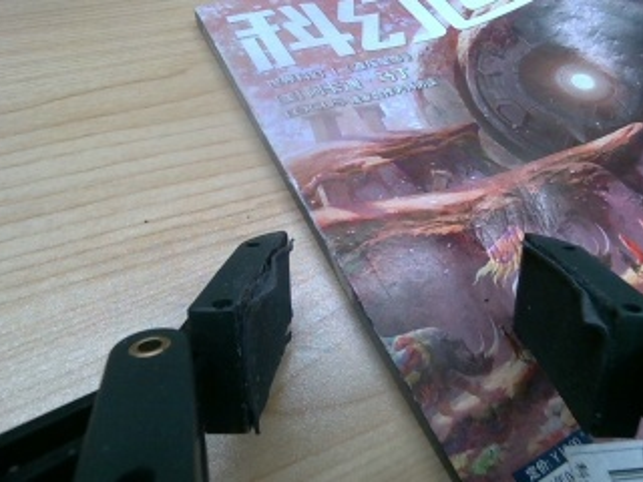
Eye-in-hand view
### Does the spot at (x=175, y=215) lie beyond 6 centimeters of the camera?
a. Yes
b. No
a

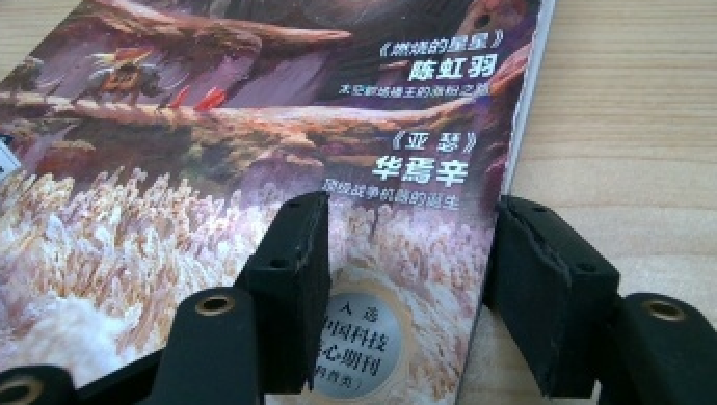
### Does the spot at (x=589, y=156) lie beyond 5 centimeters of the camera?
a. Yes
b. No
a

